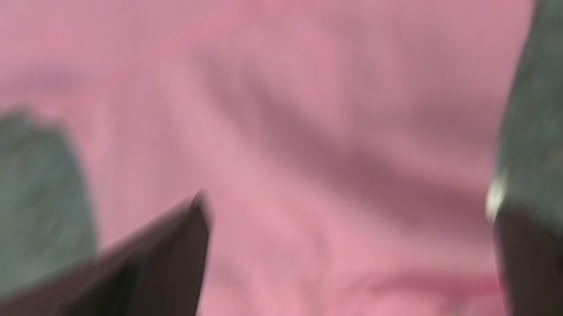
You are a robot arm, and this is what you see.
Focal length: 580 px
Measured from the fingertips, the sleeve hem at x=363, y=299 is 11.4 cm away.
